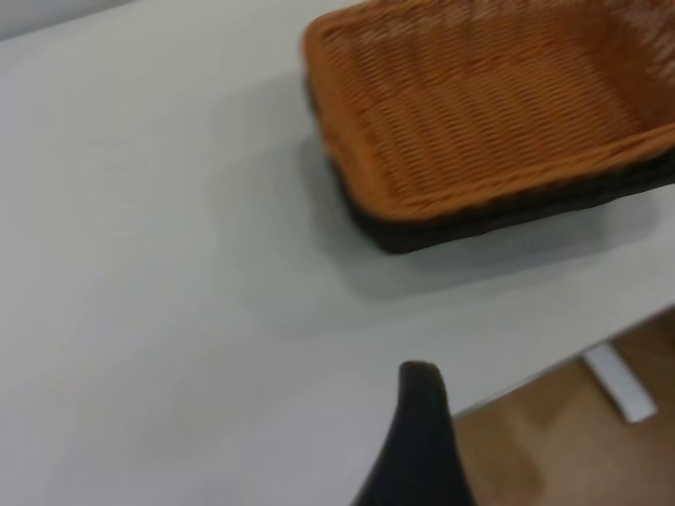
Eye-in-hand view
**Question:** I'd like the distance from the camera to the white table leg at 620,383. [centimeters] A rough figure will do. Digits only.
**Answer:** 146

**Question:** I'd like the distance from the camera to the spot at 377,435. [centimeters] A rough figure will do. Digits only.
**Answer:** 50

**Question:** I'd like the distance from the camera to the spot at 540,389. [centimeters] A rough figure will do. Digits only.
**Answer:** 150

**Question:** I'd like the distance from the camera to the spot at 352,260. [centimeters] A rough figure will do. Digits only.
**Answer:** 58

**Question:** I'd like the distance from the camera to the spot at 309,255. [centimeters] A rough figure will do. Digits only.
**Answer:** 58

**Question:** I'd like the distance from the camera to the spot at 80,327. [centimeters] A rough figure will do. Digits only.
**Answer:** 54

